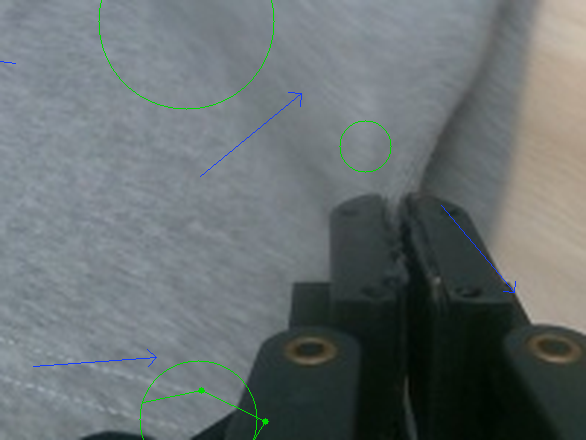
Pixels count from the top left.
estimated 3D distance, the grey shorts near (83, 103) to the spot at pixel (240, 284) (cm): 7
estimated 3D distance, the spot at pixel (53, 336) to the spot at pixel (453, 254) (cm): 8
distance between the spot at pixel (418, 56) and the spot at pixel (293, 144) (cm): 4
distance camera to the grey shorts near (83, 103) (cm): 16
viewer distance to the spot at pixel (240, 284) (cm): 12
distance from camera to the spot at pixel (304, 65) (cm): 16
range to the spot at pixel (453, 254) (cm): 8
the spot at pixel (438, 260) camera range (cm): 8
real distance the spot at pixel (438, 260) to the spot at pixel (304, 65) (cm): 9
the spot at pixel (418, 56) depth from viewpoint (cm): 16
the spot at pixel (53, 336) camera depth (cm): 12
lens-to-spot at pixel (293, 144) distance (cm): 14
